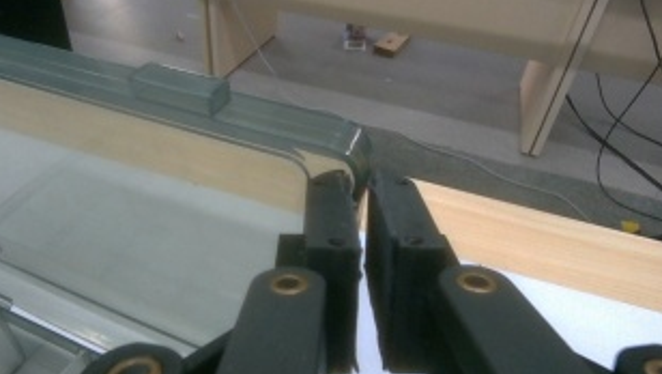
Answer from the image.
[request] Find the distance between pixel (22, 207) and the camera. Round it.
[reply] roughly 19 centimeters
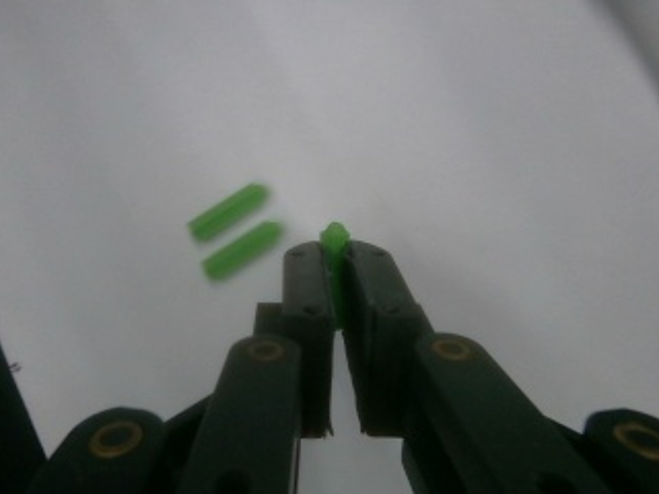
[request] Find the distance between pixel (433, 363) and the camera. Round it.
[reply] roughly 6 centimeters
